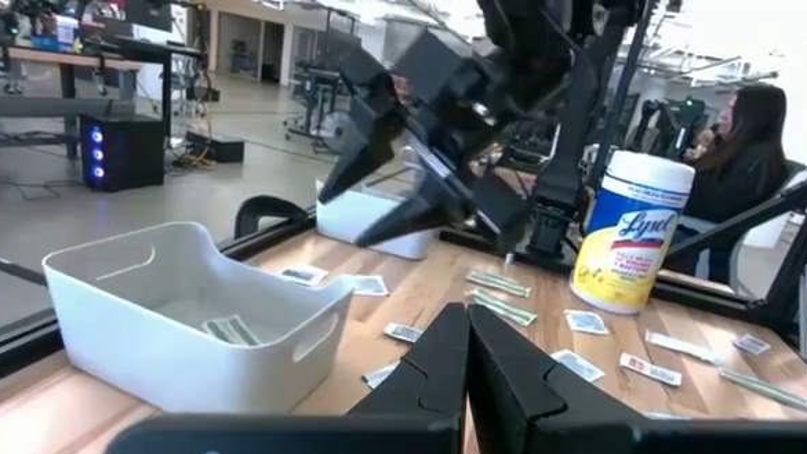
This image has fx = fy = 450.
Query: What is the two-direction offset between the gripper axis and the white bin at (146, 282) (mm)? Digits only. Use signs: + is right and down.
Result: [-264, 103]
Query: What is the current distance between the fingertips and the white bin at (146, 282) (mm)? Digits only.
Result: 389
